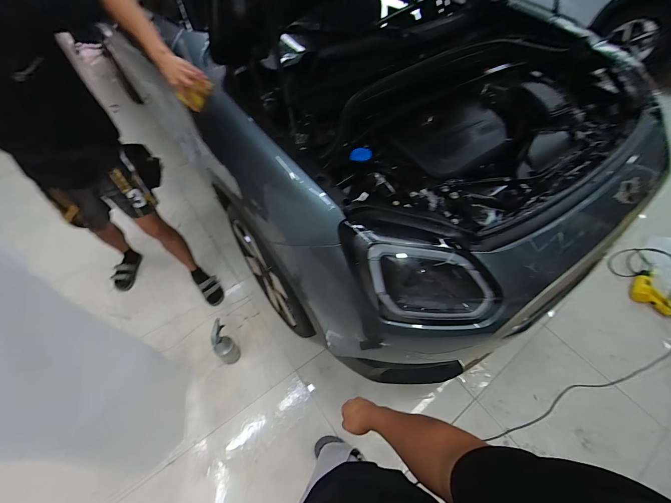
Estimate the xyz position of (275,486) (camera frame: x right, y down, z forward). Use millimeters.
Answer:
(-249, 967, 1193)

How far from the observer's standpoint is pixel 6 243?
1.012m

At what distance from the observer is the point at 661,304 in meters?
1.423

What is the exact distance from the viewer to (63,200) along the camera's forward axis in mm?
1059

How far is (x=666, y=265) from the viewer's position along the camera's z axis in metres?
1.520

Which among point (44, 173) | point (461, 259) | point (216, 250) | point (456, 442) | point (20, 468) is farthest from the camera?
point (216, 250)

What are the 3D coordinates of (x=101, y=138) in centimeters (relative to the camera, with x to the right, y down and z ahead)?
(-82.4, -39.8, 101.8)

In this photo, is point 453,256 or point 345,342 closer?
point 453,256

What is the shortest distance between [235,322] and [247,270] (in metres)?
0.306

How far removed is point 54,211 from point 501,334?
1.649 m

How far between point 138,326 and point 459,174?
1556mm

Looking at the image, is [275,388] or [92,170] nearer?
[92,170]

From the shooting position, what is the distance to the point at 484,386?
1.299 m

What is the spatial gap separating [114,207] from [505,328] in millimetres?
1500

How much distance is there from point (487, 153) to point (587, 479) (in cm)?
102.0

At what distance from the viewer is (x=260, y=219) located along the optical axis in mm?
966

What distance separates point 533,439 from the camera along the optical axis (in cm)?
118.5

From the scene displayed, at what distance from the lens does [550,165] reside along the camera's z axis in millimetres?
974

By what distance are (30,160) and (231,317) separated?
951mm

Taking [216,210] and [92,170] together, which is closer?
[92,170]

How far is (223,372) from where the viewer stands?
1346 millimetres

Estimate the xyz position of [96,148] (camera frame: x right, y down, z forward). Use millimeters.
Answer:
(-849, -365, 1029)

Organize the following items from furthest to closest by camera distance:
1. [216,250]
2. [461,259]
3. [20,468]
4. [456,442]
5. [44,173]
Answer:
[216,250], [20,468], [44,173], [461,259], [456,442]
